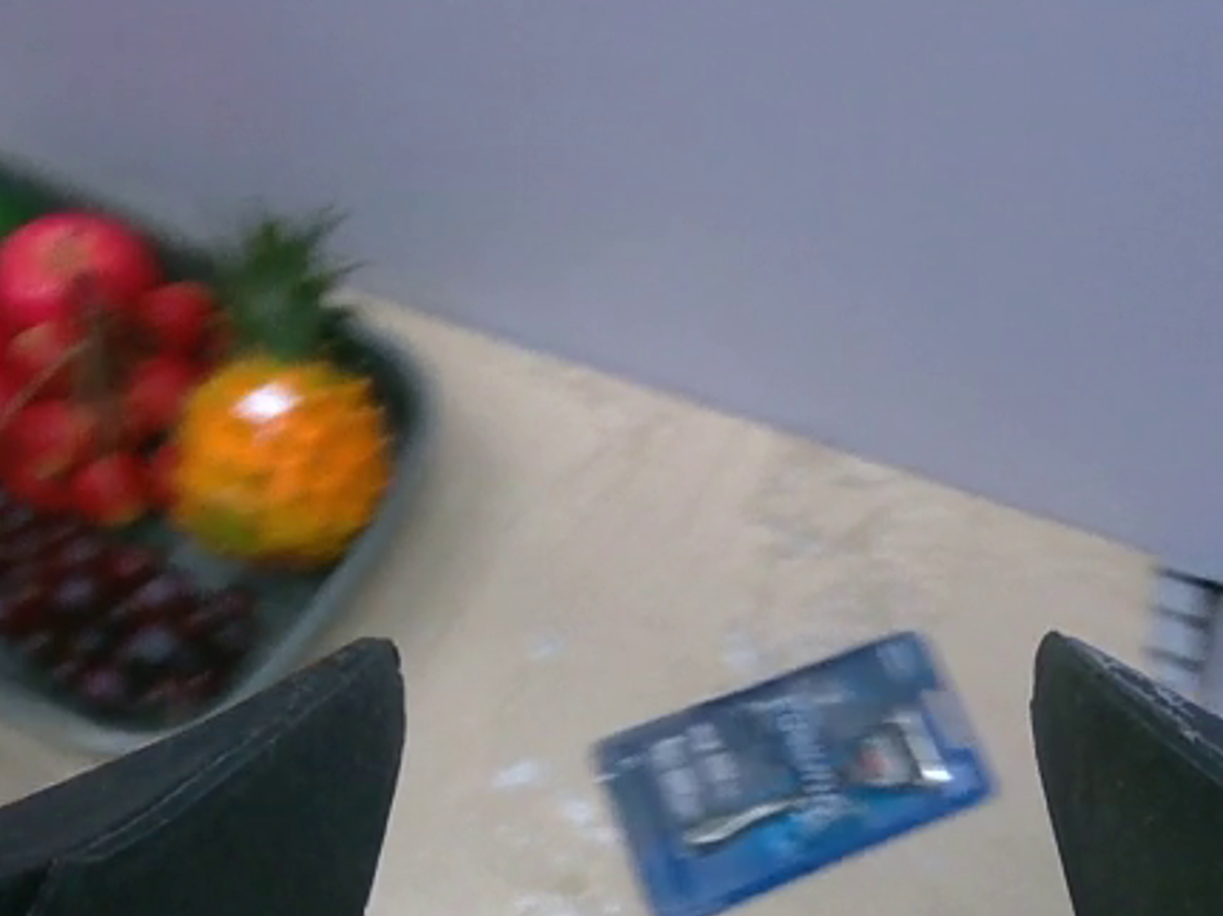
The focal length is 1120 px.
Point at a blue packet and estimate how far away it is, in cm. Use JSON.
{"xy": [783, 778], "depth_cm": 59.4}
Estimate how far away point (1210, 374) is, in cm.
55.8
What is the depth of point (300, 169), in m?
0.62
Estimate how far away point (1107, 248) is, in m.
0.51
